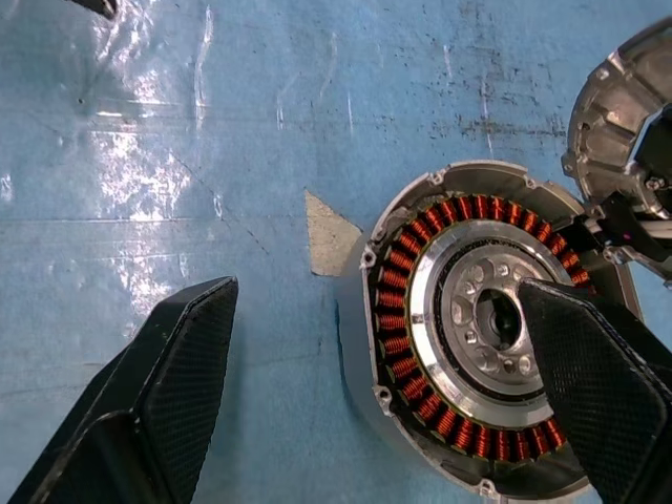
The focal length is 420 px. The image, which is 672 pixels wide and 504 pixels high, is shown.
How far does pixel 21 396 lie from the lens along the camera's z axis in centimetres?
10.7

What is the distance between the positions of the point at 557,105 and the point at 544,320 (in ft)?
0.523

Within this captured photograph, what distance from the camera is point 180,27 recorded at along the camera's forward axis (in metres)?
0.150

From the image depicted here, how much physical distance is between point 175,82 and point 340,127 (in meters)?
0.061

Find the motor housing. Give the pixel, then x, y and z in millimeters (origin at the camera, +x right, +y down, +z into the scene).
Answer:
(478, 342), at (43, 26, 121)

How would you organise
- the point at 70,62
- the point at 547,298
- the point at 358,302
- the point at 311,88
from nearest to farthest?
the point at 547,298
the point at 358,302
the point at 70,62
the point at 311,88

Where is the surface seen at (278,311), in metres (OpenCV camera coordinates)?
(-0.016, 0.018, 0.133)

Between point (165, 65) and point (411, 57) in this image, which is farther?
point (411, 57)

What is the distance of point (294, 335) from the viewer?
0.133 metres

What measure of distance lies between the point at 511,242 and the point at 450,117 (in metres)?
0.072

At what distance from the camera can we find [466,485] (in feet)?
0.339

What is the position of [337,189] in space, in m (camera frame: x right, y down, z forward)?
(0.003, -0.024, 0.152)

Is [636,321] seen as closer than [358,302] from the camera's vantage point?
Yes

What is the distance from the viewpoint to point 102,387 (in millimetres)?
61

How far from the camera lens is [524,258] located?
5.28 inches

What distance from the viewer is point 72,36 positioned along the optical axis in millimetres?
136

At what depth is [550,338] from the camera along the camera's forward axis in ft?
0.298

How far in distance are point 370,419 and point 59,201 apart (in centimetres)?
11.1
